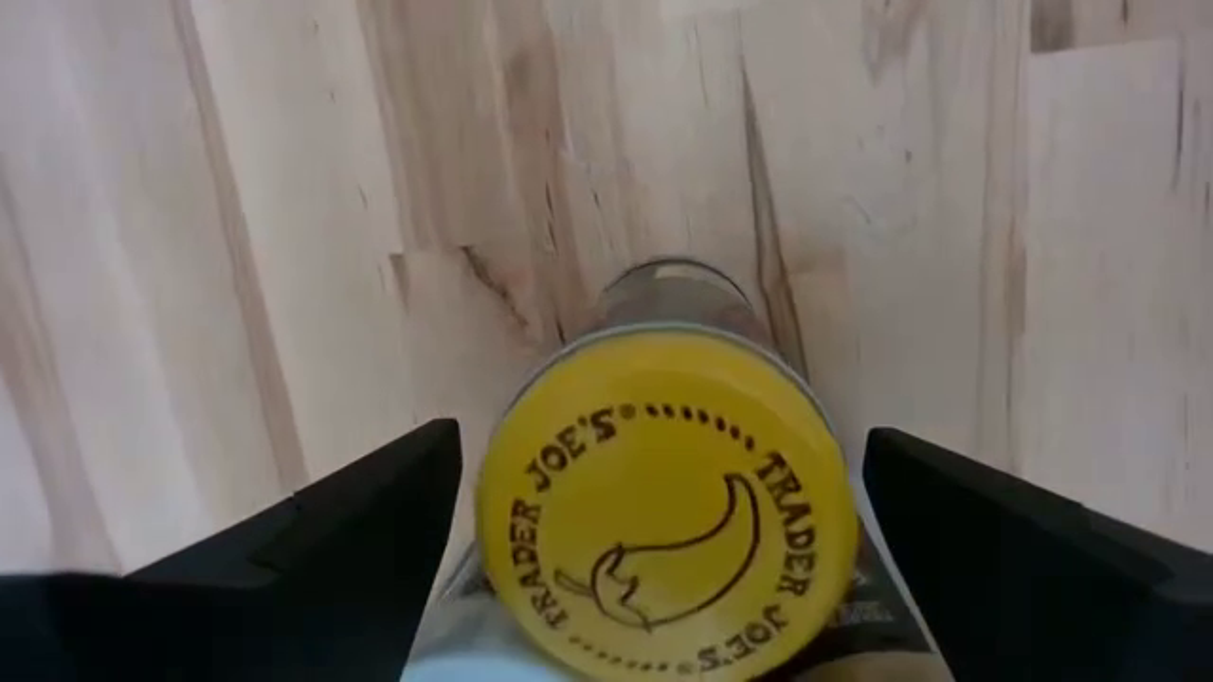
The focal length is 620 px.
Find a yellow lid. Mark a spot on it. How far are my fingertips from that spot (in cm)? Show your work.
Where the fingertips would meet: pixel (669, 450), depth ≈ 10.9 cm
Yellow lid: pixel (668, 529), depth ≈ 7.5 cm
Forward = object depth - fingertip depth = 7.5 - 10.9 = -3.4 cm
Right of the fingertips ≈ -0.3 cm
Down from the fingertips ≈ 0.4 cm
Total distance = √(forward² + right² + down²) = √((-3.4)² + (-0.3)² + 0.4²) = 3.4 cm
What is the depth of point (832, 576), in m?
0.07
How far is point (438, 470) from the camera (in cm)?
9.4
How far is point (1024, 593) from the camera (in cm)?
7.2
